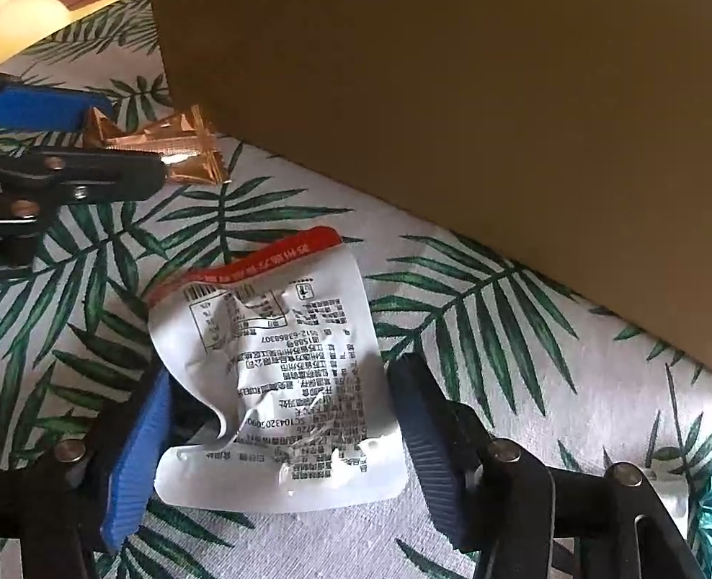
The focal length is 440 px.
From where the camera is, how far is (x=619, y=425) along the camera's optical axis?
0.13 meters

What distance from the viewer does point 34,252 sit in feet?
0.28

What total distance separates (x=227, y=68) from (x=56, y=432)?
0.469 feet

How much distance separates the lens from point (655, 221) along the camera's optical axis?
0.11 metres

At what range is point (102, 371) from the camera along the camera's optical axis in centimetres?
11.7

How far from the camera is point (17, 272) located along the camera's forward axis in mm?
83

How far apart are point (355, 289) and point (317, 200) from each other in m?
0.05

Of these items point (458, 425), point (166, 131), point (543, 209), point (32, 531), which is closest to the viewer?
point (32, 531)

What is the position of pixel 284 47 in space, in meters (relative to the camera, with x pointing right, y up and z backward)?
(-0.022, 0.081, -0.132)

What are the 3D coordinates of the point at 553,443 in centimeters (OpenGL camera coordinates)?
(6.2, -4.8, -12.2)

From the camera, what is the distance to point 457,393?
129 millimetres

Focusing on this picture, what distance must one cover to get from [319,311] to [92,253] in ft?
0.29

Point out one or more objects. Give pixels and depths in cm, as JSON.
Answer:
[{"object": "white pouch", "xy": [283, 381], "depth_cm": 10.8}]

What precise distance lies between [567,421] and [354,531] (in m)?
0.07

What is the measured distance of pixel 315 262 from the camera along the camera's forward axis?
5.17 inches

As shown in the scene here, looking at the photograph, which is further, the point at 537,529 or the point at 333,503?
the point at 333,503

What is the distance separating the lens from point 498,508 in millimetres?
70
